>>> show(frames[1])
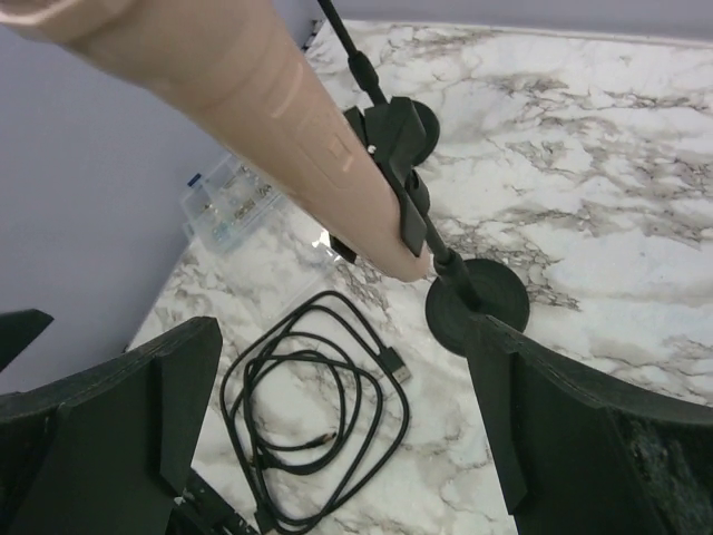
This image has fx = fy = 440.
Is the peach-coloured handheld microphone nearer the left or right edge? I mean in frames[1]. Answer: left
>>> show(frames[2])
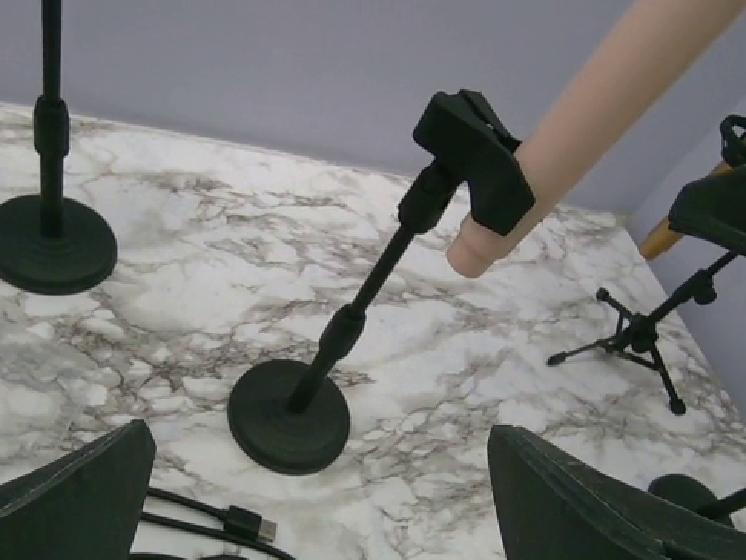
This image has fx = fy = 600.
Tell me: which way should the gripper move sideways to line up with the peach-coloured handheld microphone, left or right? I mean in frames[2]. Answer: right
